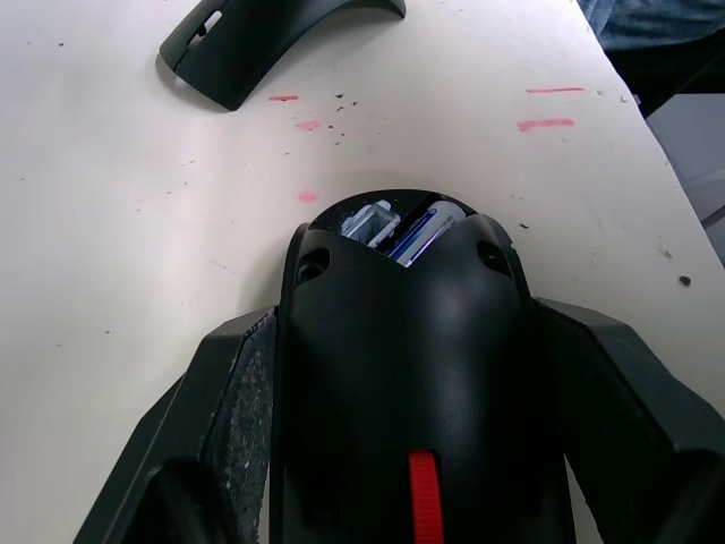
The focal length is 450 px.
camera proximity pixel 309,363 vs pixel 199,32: pixel 309,363
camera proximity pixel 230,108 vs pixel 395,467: pixel 395,467
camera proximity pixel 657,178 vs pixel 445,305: pixel 445,305
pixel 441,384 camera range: 8.2 centimeters
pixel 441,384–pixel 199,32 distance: 16.9 centimeters
